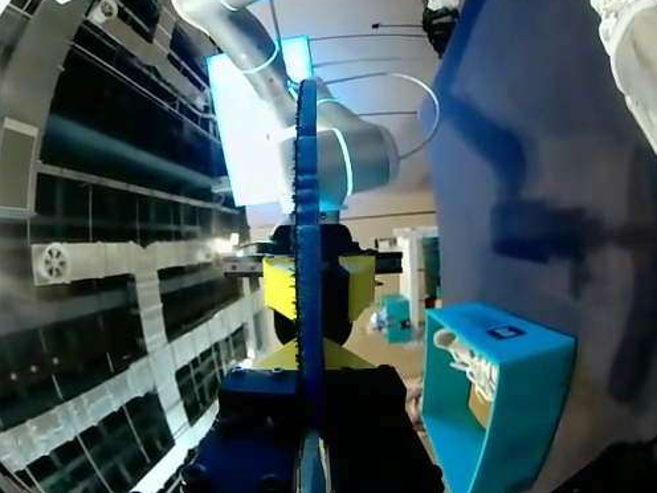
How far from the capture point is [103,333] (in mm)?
2712

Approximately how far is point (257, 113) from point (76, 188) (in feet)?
9.585

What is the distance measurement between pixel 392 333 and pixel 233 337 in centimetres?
483.1

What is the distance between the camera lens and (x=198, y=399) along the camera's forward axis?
4.208 m

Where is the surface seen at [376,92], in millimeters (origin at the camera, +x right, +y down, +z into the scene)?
(406, -1240, 2000)

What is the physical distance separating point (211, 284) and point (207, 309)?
0.508 meters

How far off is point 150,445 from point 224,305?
128.85 inches

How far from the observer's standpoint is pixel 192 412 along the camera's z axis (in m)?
3.968

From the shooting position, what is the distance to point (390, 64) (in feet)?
6.494

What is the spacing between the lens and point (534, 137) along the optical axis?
0.324 metres

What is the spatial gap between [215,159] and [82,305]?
395.3 centimetres

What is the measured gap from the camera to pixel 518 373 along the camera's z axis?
258 millimetres

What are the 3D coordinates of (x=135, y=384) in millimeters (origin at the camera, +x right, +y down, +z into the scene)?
(-2733, 2059, 2975)

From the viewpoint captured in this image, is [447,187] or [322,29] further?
[322,29]

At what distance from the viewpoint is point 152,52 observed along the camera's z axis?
337.9 centimetres

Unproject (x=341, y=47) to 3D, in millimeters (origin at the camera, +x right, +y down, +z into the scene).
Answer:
(132, -1710, 1971)

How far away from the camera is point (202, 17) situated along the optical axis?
313 mm

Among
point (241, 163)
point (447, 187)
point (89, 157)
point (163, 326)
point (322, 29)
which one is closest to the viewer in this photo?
point (447, 187)

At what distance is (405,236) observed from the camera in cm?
181.1

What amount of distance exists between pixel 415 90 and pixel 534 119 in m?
2.033

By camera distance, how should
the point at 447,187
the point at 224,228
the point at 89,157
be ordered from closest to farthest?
the point at 447,187
the point at 89,157
the point at 224,228

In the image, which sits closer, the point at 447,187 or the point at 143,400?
the point at 447,187

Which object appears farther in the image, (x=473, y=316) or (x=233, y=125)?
(x=233, y=125)
